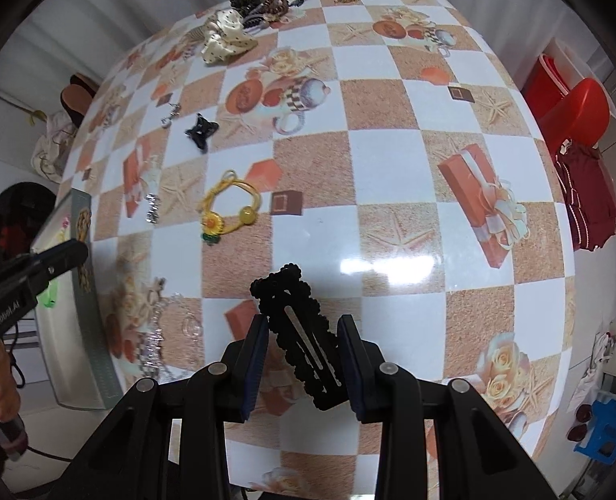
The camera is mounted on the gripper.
**Question:** Is the point at column 425, row 217 or the point at column 341, row 386 the nearer one?
**Answer:** The point at column 341, row 386

**Question:** Work out how far the point at column 463, row 166 is from the camera's viewpoint. Roughly is fine.
**Answer:** Approximately 6in

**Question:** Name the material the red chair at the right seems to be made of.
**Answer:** plastic

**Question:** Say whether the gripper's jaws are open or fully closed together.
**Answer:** open

**Question:** Could you estimate how far the point at column 202, row 409 is from the camera? Roughly is fine.
**Answer:** Approximately 2in

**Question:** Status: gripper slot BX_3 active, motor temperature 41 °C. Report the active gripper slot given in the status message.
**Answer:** BX_3

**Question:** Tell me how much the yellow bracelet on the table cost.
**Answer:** can't tell from the photo

**Question:** Of the black scalloped hair clip at column 298, row 332 and the checkered table at column 388, row 180, which sits deeper in the scene?
**Answer:** The checkered table

